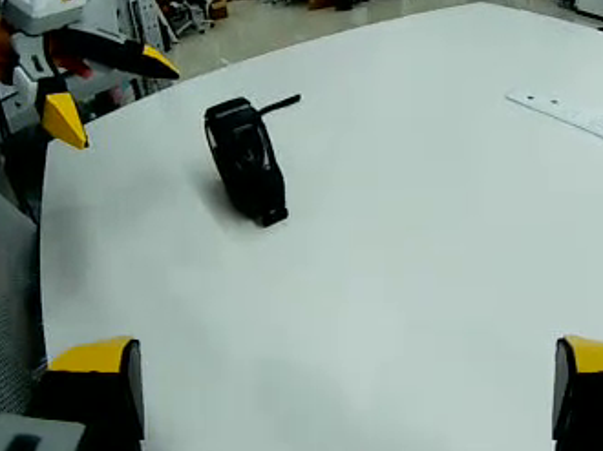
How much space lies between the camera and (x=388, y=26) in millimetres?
755

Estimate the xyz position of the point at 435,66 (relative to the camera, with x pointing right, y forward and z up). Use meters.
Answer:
(0.208, 0.542, 0.247)

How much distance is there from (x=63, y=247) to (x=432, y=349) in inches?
13.49

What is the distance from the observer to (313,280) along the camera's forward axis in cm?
27.3

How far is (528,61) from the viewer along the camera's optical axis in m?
0.532

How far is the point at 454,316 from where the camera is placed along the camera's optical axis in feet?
0.754

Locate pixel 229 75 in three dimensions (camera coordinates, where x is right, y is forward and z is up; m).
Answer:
(-0.130, 0.623, 0.252)

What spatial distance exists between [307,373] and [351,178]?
19.5cm

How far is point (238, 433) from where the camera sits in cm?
19.6

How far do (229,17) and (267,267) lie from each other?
4821 millimetres

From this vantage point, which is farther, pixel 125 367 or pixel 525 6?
pixel 525 6

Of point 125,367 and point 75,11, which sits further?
point 75,11

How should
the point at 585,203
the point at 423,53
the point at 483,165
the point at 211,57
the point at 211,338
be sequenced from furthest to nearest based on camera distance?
the point at 211,57 > the point at 423,53 > the point at 483,165 > the point at 585,203 > the point at 211,338

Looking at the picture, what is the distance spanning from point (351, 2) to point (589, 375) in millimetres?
4616

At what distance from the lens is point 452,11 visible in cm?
83.9

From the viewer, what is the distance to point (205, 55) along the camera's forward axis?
319.0cm

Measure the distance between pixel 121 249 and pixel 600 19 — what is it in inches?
214.52

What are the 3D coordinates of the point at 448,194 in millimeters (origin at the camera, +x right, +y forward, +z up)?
(127, 318, 25)

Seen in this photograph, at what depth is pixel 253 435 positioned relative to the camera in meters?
0.194

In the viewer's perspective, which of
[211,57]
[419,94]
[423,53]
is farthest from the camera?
[211,57]

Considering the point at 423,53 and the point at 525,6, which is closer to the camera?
the point at 423,53

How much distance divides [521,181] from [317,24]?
3.720 meters

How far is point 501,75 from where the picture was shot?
1.614ft
